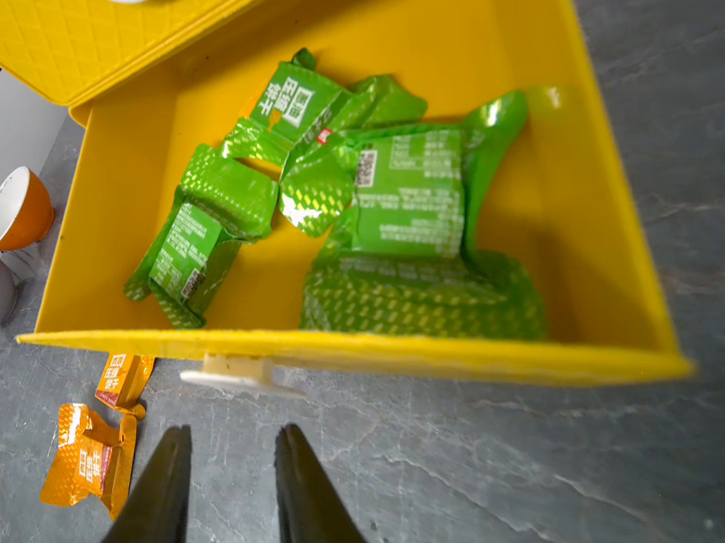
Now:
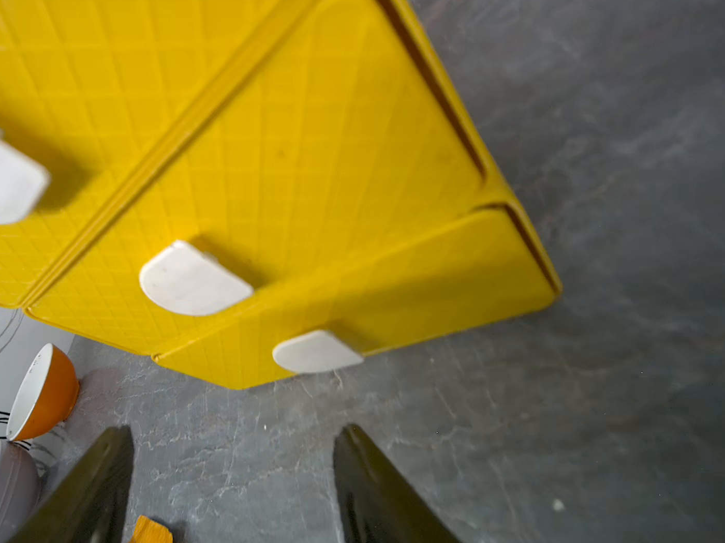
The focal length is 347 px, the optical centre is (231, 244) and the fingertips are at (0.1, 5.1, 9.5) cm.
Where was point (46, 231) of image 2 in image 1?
[140, 24]
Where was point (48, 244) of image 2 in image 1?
[134, 40]
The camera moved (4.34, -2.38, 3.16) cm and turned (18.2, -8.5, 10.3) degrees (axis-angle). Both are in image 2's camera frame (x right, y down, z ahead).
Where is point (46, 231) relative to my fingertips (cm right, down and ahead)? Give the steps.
Same point in image 1: (140, 24)
Lens distortion: small
Corrected for the turn = (140, 24) rotated by (-18.2, 8.5, -10.3) degrees = (178, 172)
Disparity in x = 178 - 46 = 132 px
Pixels from centre = 178 - 231 = -53 px
Depth = (focal length * move right - pixels from centre * move ahead) / disparity = (347 * 4.34 - (-53) * 3.16) / 132 = (1505.98 - (-167.48)) / 132 = 1673.46 / 132 = 12.7 cm
Right of the camera = (x - centre x) * depth / focal length = (46 - 231) * 12.7 / 347 = -6.8 cm
Down from the camera = (y - centre y) * depth / focal length = (231 - 244) * 12.7 / 347 = -0.5 cm
Offset = (right, down, depth) - fingertips = (-6.8, -0.5, 12.7) - (0.1, 5.1, 9.5) = (-6.9, -5.6, 3.2) cm
Is that point where the fingertips would close? no
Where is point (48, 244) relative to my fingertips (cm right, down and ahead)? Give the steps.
Same point in image 1: (134, 40)
Lens distortion: small
Corrected for the turn = (134, 40) rotated by (-18.2, 8.5, -10.3) degrees = (175, 185)
Disparity in x = 175 - 48 = 127 px
Pixels from centre = 175 - 231 = -56 px
Depth = (focal length * move right - pixels from centre * move ahead) / disparity = (347 * 4.34 - (-56) * 3.16) / 127 = (1505.98 - (-176.96)) / 127 = 1682.94 / 127 = 13.3 cm
Right of the camera = (x - centre x) * depth / focal length = (48 - 231) * 13.3 / 347 = -7.0 cm
Down from the camera = (y - centre y) * depth / focal length = (244 - 244) * 13.3 / 347 = 0.0 cm
Offset = (right, down, depth) - fingertips = (-7.0, 0.0, 13.3) - (0.1, 5.1, 9.5) = (-7.1, -5.1, 3.8) cm
Is that point where the fingertips would close? no
